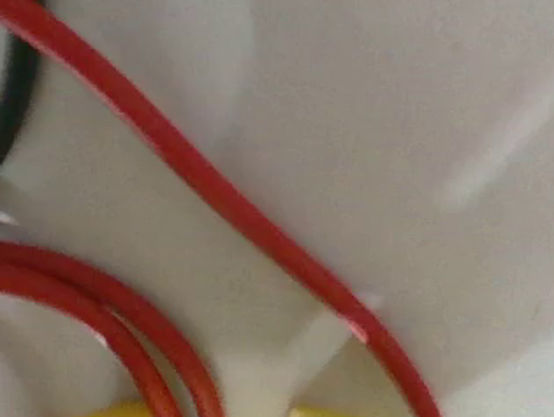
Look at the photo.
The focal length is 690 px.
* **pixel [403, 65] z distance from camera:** 2.7 inches
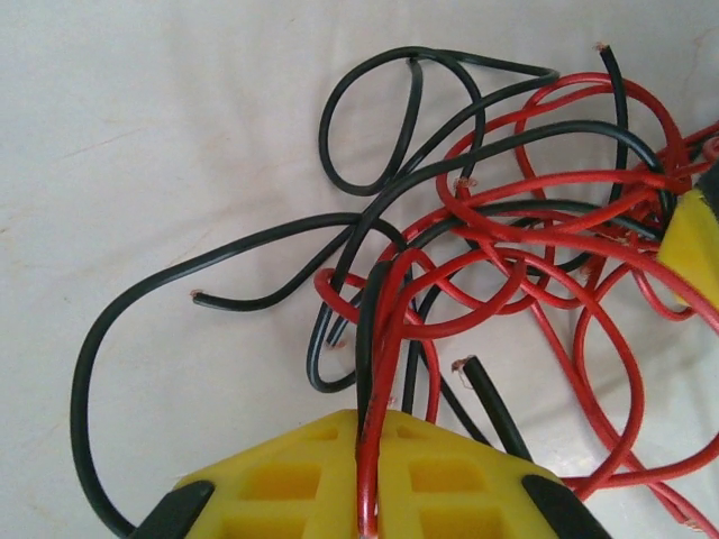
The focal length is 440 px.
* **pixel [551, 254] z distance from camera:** 5.7 inches
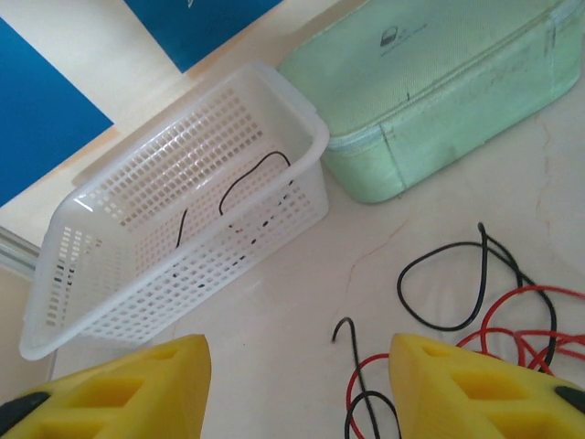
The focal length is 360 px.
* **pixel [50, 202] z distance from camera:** 22.3 inches
